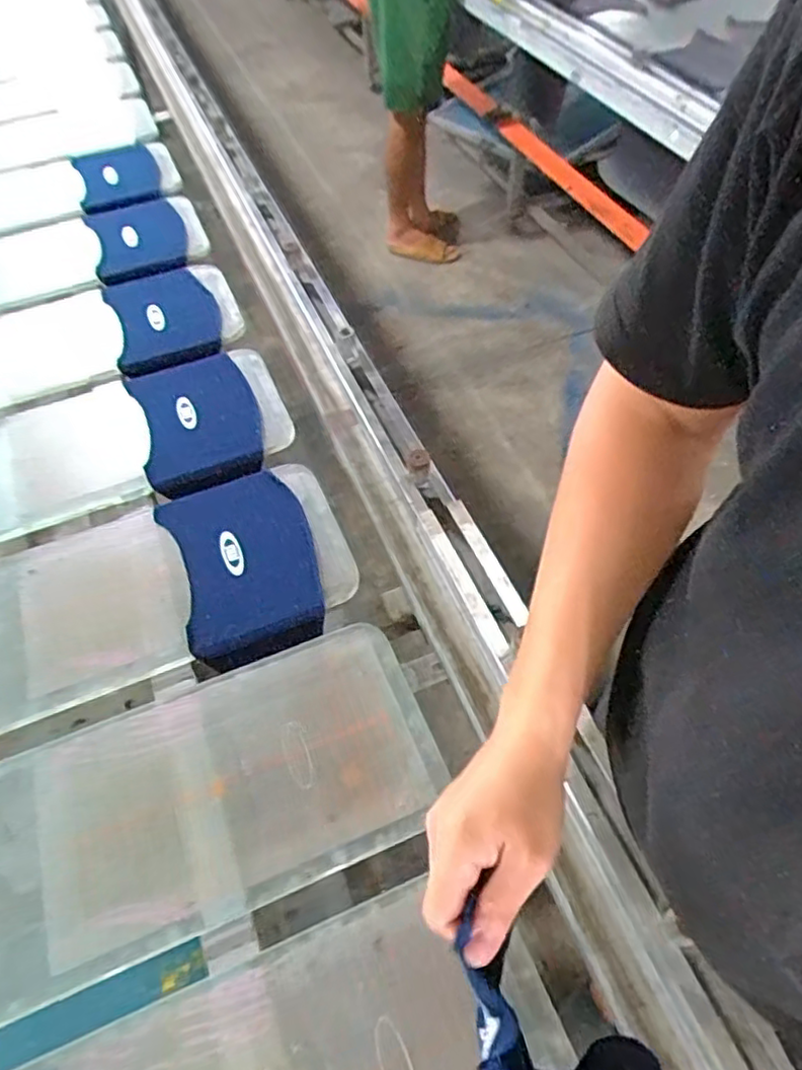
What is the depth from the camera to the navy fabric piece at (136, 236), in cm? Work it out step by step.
Edges: (98, 263), (188, 240)
Physical size across the line of sight ≈ 15.0 cm
Apparent size = √((188 - 98)² + (263 - 240)²) = 93 px
Focal length ≈ 660 px
Depth = focal length × physical size / apparent size = 660 × 15.0 / 93 = 106.5 cm
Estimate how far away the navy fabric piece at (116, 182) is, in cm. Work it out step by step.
Edges: (83, 185), (159, 167)
Physical size across the line of sight ≈ 13.7 cm
Apparent size = √((159 - 83)² + (185 - 167)²) = 78 px
Depth = focal length × physical size / apparent size = 660 × 13.7 / 78 = 115.9 cm
